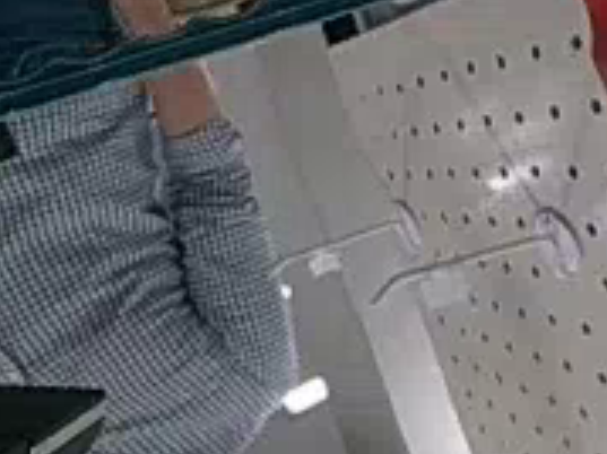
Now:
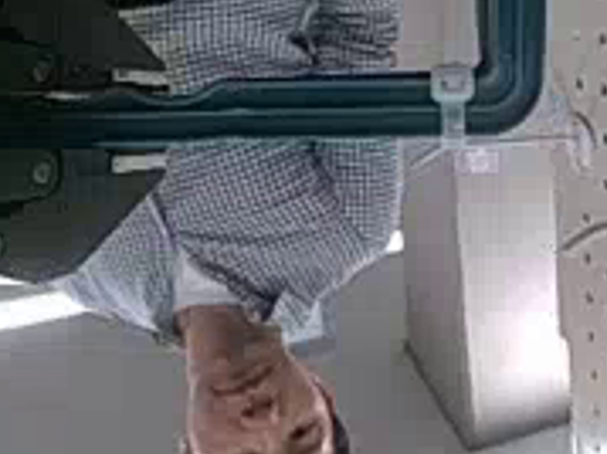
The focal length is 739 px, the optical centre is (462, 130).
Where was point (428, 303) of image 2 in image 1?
[369, 442]
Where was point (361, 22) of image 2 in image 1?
[213, 177]
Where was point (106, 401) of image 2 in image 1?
out of view
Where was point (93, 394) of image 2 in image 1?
out of view
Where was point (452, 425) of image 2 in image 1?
out of view
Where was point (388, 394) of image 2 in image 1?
out of view
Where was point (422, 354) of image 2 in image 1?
out of view
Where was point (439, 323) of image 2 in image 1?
out of view
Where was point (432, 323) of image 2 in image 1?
out of view
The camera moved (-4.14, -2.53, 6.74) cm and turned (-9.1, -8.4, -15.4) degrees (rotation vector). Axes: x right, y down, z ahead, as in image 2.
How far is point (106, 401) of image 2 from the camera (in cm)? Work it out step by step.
Match in image 1: out of view, so can't triangulate
Estimated depth: about 289.1 cm
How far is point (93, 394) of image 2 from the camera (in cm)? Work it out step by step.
Match in image 1: out of view, so can't triangulate
Estimated depth: about 291.1 cm
